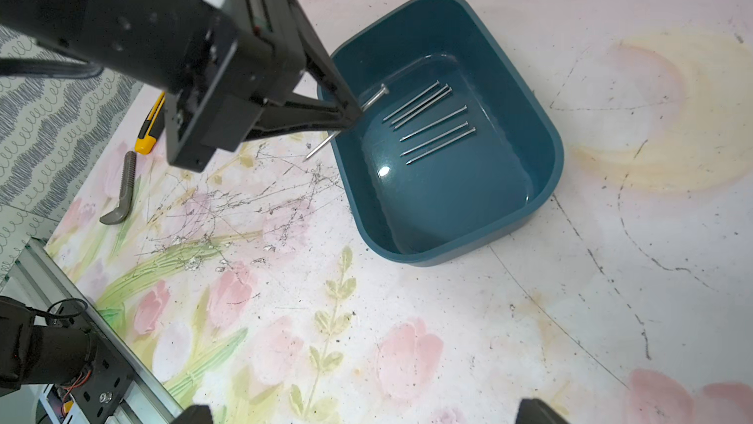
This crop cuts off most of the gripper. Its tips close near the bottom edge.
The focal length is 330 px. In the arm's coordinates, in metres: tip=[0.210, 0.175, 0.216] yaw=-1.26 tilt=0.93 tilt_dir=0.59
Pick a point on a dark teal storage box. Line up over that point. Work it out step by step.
Dark teal storage box: at (432, 209)
Where the gripper would land: (450, 398)
Gap right in the picture ≈ 0.000 m
Gap up in the picture ≈ 0.157 m
Picture right, in the arm's axes = (cos(yaw), sin(yaw)) = (cos(-1.26), sin(-1.26)) = (0.306, -0.952)
Picture up, in the arm's axes = (-sin(yaw), cos(yaw)) = (0.952, 0.306)
Move = gap right × picture right + gap up × picture up = 0.000 × (0.306, -0.952) + 0.157 × (0.952, 0.306) = (0.149, 0.048) m
Target = tip + move = (0.210, 0.175) + (0.149, 0.048) = (0.359, 0.223) m
Length of the move = √(0.149² + 0.048²) = 0.157 m
Lined up before the move (within 0.02 m)? 0.157 ≥ 0.02, so no
